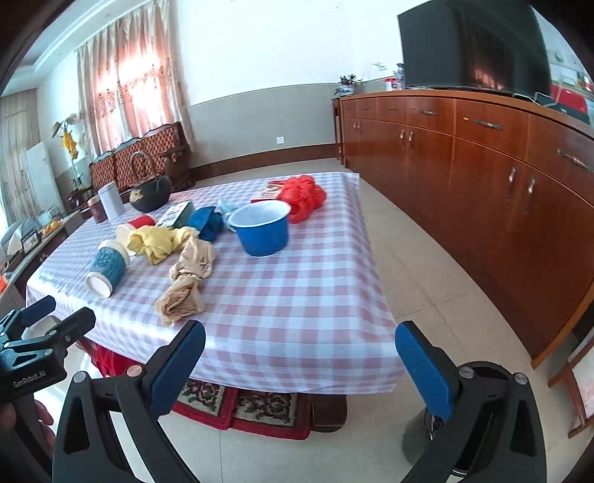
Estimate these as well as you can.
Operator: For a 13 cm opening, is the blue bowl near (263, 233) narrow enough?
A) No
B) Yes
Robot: B)
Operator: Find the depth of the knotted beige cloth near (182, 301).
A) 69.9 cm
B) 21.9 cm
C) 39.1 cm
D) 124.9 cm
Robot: B)
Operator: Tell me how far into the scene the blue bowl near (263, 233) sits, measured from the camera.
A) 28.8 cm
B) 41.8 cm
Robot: A)
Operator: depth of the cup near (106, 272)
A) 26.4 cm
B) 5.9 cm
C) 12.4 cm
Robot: A)
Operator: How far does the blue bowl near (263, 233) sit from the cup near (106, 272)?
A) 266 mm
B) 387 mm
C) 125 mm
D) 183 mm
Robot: A)
